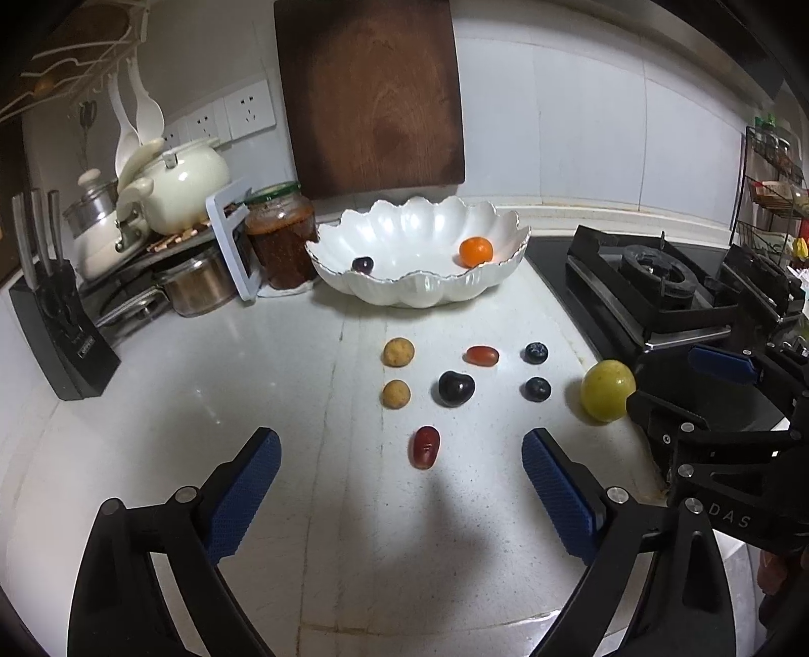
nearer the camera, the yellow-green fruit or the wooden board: The yellow-green fruit
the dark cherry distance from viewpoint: 23.4 cm
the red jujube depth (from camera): 20.5 cm
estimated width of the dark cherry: 2.9 cm
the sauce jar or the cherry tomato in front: The cherry tomato
